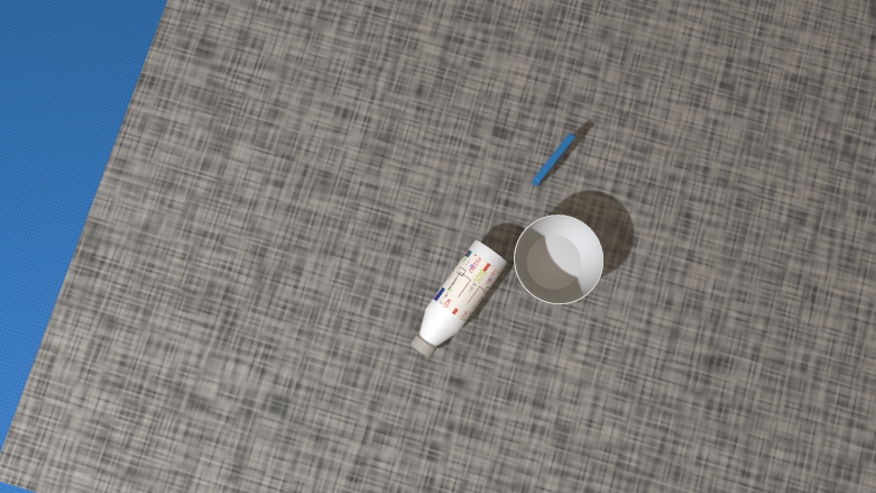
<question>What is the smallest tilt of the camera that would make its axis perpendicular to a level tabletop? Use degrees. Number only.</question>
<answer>6</answer>
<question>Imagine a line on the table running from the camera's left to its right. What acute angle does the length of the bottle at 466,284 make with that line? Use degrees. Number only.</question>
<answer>54</answer>
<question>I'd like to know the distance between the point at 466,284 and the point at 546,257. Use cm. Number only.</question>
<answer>11.5</answer>
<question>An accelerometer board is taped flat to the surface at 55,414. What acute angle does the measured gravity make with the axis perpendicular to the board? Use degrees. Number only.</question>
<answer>0</answer>
